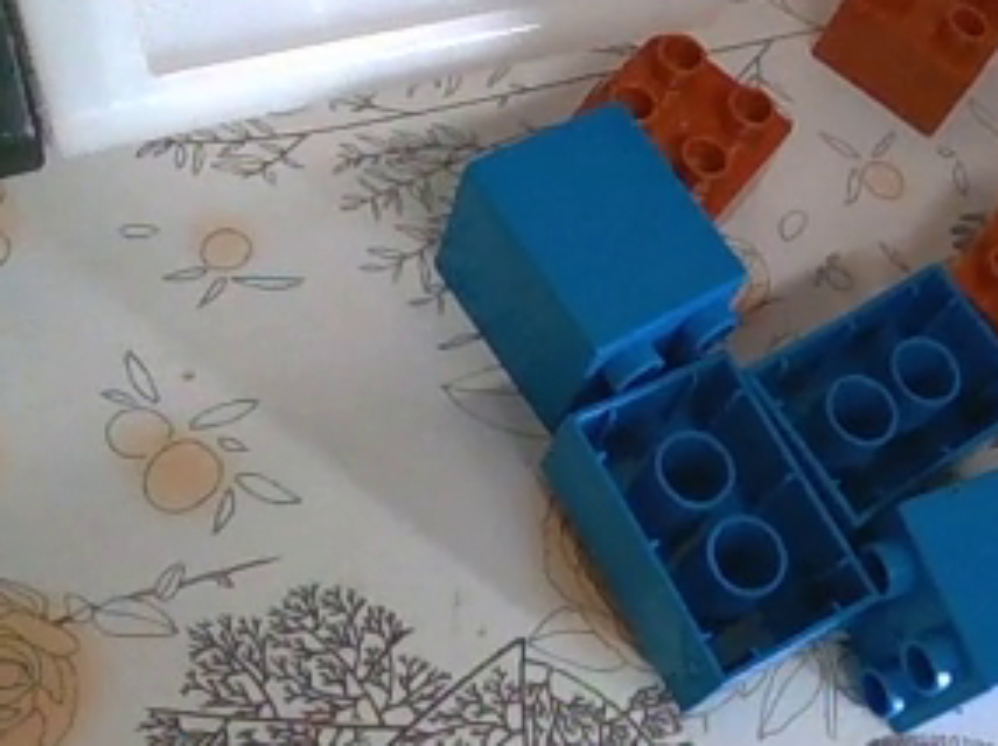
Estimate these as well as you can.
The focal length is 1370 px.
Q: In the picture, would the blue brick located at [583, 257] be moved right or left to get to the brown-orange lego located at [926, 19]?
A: right
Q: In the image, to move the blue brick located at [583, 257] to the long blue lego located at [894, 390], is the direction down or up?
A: down
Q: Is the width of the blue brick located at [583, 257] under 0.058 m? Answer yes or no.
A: yes
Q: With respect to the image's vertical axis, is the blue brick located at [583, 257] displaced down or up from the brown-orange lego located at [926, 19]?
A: down
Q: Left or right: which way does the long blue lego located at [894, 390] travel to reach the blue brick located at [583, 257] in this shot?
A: left
